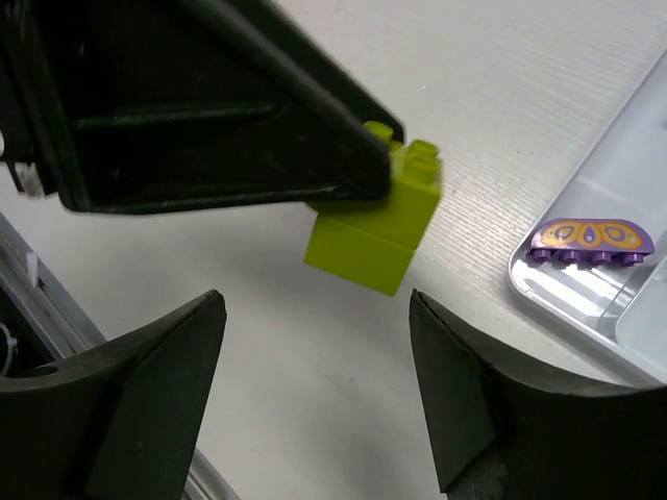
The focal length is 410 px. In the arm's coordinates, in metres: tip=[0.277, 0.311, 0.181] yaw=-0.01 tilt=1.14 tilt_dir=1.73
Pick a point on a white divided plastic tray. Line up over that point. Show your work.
White divided plastic tray: pixel (615, 306)
Where the gripper would land: (404, 325)
Gap right in the picture ~ 0.133 m
Gap up in the picture ~ 0.008 m
Picture right, in the arm's axes = (cos(yaw), sin(yaw)) = (cos(-0.01), sin(-0.01)) = (1.000, -0.010)
Picture up, in the arm's axes = (-sin(yaw), cos(yaw)) = (0.010, 1.000)
Move = gap right * picture right + gap up * picture up = 0.133 * (1.000, -0.010) + 0.008 * (0.010, 1.000) = (0.133, 0.007) m
Goal = tip + move = (0.277, 0.311) + (0.133, 0.007) = (0.410, 0.318) m
Distance to move = sqrt(0.133**2 + 0.007**2) = 0.133 m
Lined up before moving (within 0.02 m)? 0.133 >= 0.02, so no
